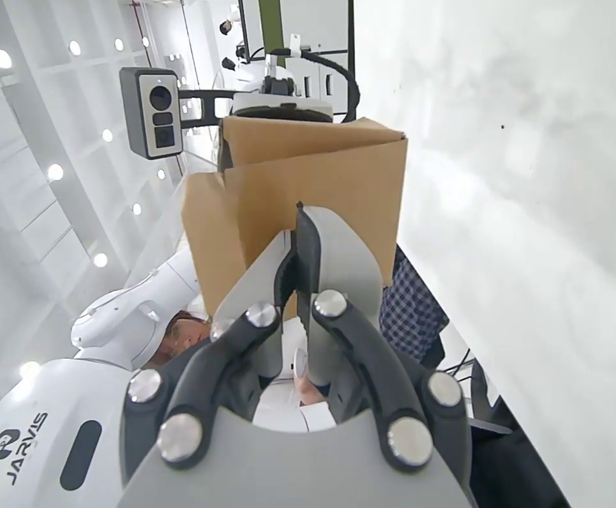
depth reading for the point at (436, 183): 35.5cm
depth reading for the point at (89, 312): 52.4cm
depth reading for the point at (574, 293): 19.9cm
